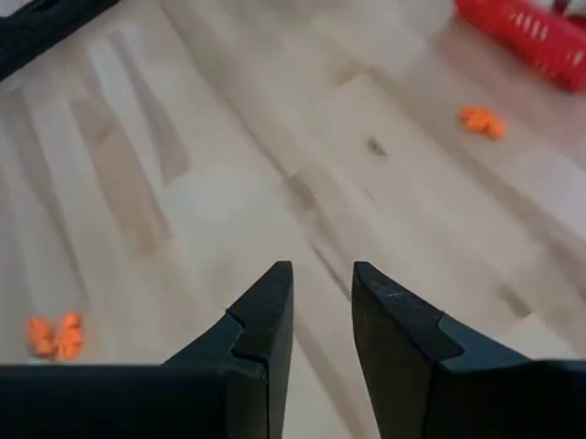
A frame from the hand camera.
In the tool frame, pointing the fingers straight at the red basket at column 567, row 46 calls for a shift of 0.164 meters right and 0.069 meters up.
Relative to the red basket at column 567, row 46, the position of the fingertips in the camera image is lower.
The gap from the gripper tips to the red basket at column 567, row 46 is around 0.252 meters.
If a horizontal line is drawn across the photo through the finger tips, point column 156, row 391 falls below it.
